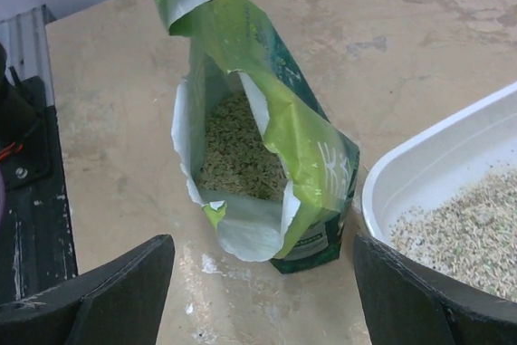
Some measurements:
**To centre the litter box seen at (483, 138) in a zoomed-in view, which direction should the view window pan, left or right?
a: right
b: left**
a

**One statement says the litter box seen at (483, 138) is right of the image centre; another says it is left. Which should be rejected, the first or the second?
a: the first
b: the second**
b

